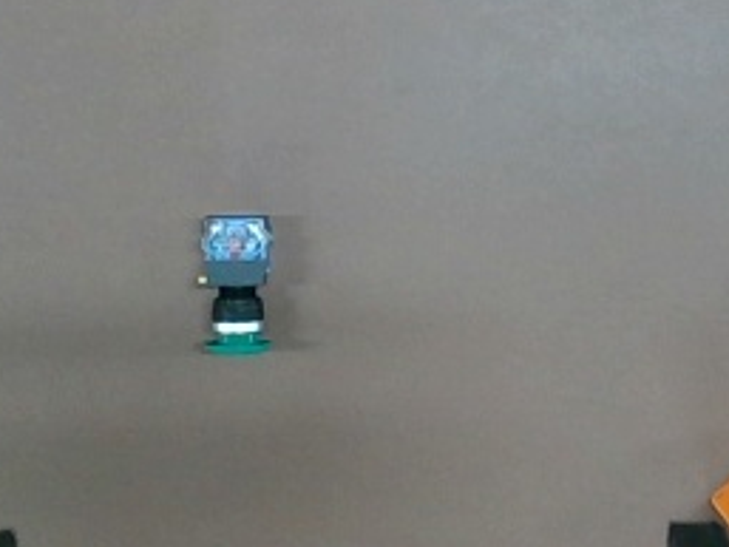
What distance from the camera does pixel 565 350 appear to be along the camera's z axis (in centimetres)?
64.0

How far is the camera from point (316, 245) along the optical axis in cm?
64.3

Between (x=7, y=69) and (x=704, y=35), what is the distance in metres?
0.41

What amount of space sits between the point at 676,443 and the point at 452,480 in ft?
0.43

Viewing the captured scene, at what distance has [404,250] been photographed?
64.0cm

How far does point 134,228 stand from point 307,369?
0.428 ft

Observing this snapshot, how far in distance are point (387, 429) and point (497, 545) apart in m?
0.09

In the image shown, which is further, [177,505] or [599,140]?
[177,505]

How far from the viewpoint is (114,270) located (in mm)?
654

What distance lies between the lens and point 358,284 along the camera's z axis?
0.65m

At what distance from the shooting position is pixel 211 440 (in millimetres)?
662

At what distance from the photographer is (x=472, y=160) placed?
0.63 m

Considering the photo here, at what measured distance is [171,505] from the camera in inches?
26.30

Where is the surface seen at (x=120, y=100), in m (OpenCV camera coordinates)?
(-0.142, -0.102, 0.641)

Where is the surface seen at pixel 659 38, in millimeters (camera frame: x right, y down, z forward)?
(170, -135, 614)

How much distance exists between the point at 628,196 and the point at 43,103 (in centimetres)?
34.5

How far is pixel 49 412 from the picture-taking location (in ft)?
2.19

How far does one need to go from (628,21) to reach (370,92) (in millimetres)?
154

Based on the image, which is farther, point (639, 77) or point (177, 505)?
point (177, 505)

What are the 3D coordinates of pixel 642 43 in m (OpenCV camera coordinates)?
(0.160, -0.132, 0.615)
